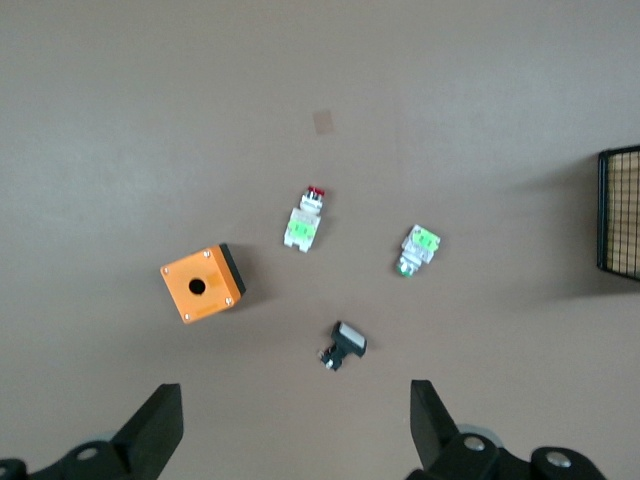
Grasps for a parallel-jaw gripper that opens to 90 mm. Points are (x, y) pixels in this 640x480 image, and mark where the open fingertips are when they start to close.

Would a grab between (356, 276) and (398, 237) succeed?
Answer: No

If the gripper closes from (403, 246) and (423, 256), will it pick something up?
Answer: No

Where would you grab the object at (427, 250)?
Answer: [[394, 241], [432, 261]]

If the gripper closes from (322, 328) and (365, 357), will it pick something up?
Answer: Yes

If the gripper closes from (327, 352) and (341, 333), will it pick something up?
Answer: No

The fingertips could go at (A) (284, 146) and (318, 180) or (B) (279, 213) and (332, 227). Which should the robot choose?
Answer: B

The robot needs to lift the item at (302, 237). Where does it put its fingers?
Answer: [[286, 210], [326, 224]]

